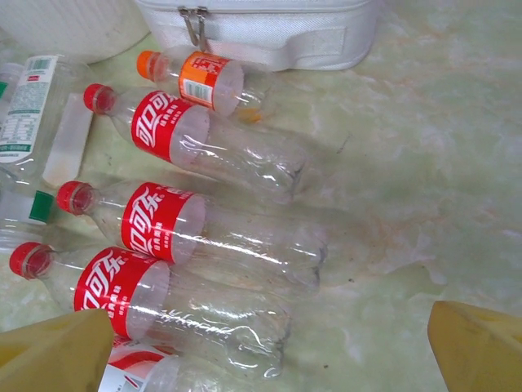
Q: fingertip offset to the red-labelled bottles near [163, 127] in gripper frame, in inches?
Left: 3.5 in, up: 0.4 in, forward: 8.3 in

